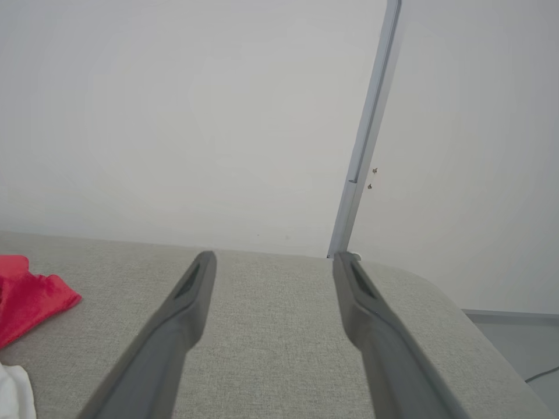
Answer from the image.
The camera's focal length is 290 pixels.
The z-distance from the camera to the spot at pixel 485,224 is 30.8 in.
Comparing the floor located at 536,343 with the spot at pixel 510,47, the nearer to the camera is the spot at pixel 510,47.
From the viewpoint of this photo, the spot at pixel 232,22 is 19.3 in away.
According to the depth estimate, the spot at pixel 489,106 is 25.8 in from the camera.
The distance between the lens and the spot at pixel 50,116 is 19.5 in.
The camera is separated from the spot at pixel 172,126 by 21.2 in.
